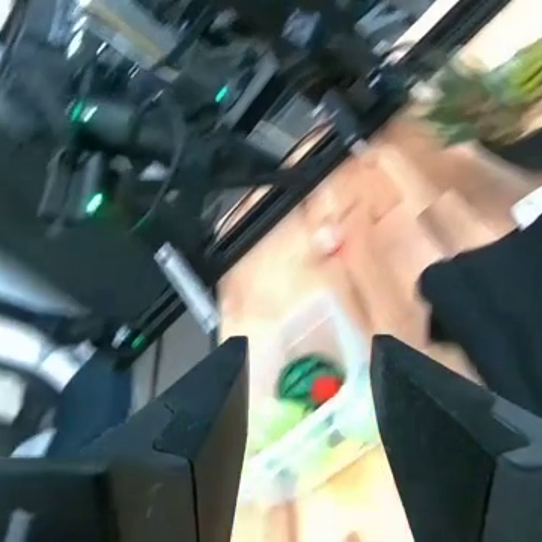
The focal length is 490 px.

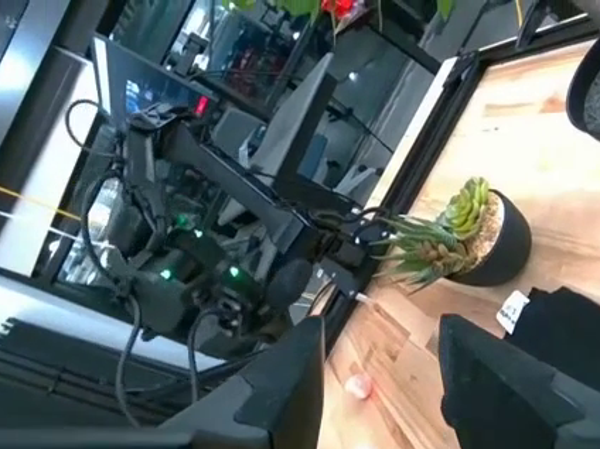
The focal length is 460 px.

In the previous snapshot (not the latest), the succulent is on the right.
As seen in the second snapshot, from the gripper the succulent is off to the right.
